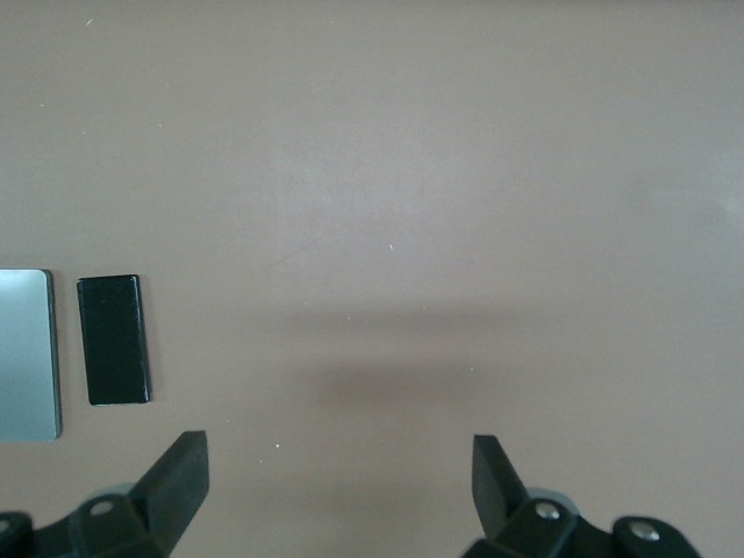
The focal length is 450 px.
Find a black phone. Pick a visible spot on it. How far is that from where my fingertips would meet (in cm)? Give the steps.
Where the fingertips would meet: at (345, 444), depth ≈ 16.4 cm
Black phone: at (114, 340), depth ≈ 54.0 cm
Ahead = object depth − fingertip depth = 54.0 − 16.4 = 37.6 cm
Right of the fingertips ≈ -30.4 cm
Down from the fingertips ≈ 1.2 cm
Distance = √(ahead² + right² + down²) = √(37.6² + (-30.4)² + 1.2²) = 48.4 cm
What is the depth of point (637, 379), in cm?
55.3
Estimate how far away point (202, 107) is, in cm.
52.4
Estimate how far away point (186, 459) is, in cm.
13.2
